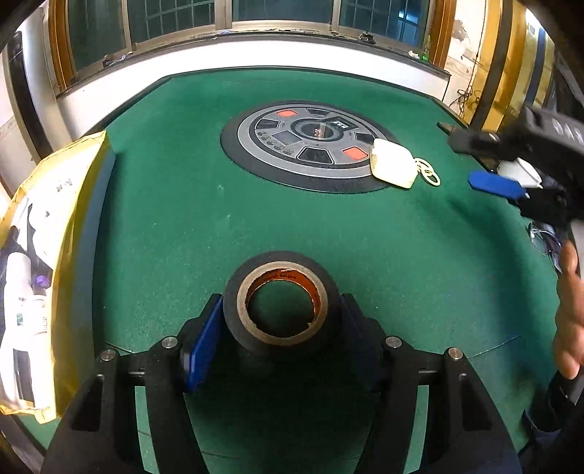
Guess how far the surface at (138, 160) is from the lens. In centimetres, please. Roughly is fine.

21 centimetres

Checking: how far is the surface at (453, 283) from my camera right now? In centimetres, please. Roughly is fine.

13 centimetres

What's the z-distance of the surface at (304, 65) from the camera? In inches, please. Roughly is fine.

37 inches

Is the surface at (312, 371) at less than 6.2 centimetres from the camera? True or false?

False

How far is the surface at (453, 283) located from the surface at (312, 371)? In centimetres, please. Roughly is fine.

13 centimetres

